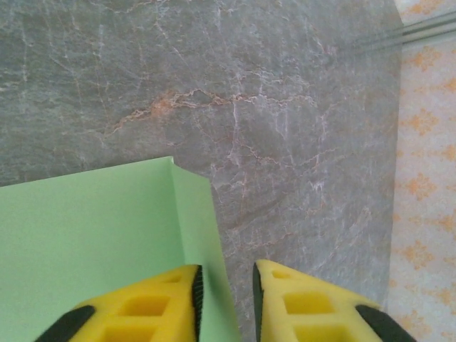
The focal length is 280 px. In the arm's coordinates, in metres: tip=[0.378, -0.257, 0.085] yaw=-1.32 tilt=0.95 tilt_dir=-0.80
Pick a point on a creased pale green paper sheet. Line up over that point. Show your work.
Creased pale green paper sheet: pixel (86, 234)
Spot straight below the gripper: (219, 272)
Error right in the picture ≈ -0.019 m
Error up in the picture ≈ 0.007 m
Picture right, in the arm's axes = (cos(yaw), sin(yaw)) = (cos(-1.32), sin(-1.32)) = (0.248, -0.969)
Picture up, in the arm's axes = (-sin(yaw), cos(yaw)) = (0.969, 0.248)
Move = error right · picture right + error up · picture up = -0.019 · (0.248, -0.969) + 0.007 · (0.969, 0.248) = (0.002, 0.020) m
New position = tip + move = (0.378, -0.257) + (0.002, 0.020) = (0.380, -0.237) m
Distance to move = √(0.002² + 0.020²) = 0.02010 m
Lined up already (within 0.02 m)? 0.02010 ≥ 0.02, so no
